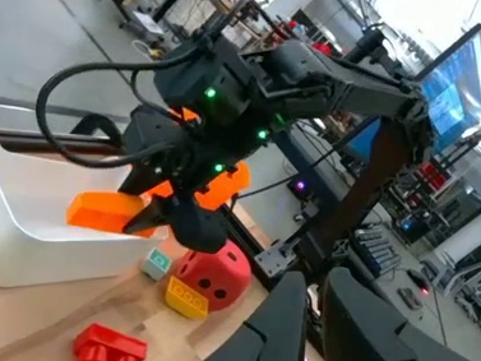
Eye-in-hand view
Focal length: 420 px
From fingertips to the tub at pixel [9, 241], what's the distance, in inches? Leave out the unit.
13.4
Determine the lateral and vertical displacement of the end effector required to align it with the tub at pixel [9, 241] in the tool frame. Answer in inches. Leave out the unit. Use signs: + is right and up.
[-9.4, -3.5]
